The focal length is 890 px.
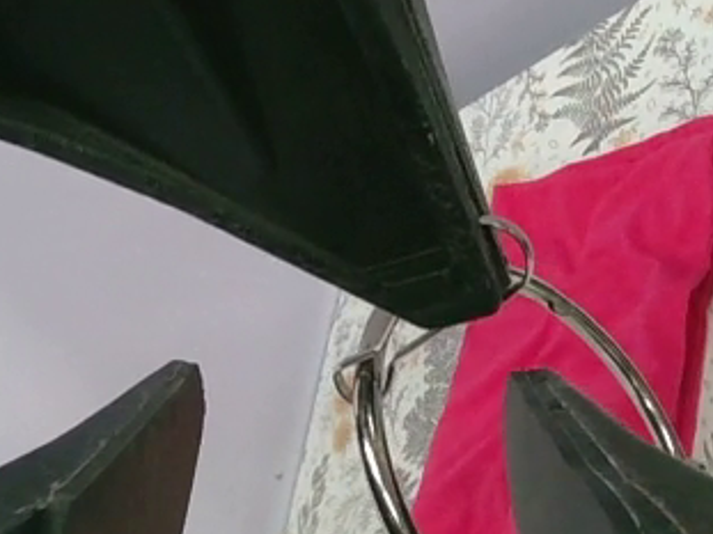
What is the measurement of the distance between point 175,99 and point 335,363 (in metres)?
0.714

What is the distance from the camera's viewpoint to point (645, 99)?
603 millimetres

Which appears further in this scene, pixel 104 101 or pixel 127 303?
pixel 127 303

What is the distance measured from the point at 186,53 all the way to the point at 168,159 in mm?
16

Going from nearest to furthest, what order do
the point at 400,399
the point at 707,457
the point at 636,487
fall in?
the point at 636,487
the point at 707,457
the point at 400,399

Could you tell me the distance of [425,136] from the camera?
0.111 m

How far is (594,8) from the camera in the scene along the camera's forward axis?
0.731 metres

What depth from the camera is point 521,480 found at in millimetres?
137

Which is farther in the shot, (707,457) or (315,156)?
(707,457)

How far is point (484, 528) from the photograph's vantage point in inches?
20.97

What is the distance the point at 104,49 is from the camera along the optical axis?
0.112 m

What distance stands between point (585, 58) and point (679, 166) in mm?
190

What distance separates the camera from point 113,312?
77.1 centimetres

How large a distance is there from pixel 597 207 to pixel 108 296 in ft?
1.390

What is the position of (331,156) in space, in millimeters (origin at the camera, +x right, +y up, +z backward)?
(-3, 14, -114)

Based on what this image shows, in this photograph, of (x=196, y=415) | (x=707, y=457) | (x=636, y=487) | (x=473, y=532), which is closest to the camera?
(x=636, y=487)

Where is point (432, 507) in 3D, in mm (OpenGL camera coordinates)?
(49, -156, -575)

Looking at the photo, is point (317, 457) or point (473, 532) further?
point (317, 457)

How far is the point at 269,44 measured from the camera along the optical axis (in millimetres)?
108

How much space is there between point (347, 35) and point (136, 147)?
0.033 meters

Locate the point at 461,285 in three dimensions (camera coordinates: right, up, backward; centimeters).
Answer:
(1.4, -0.2, -12.0)

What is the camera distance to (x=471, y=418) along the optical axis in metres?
0.587

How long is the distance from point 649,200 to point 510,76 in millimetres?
323
